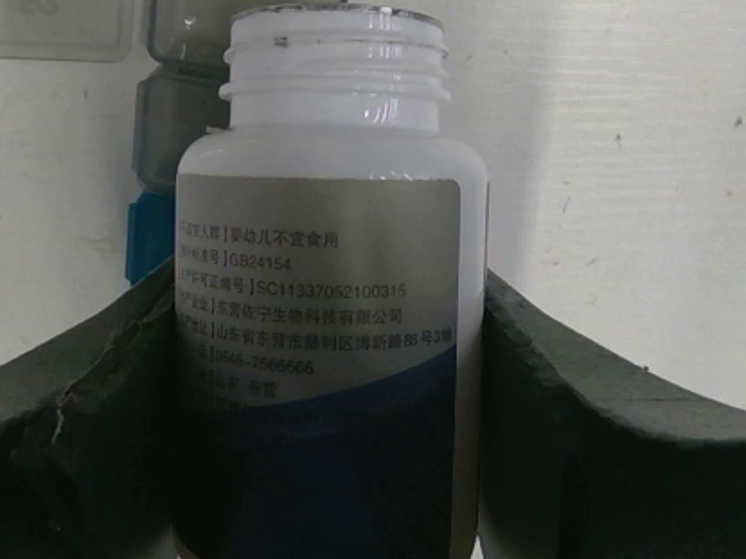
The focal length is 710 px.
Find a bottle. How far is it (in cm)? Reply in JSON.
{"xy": [331, 218], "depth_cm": 9.5}
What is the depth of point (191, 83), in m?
0.14
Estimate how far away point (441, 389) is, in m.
0.10
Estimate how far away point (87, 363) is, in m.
0.09
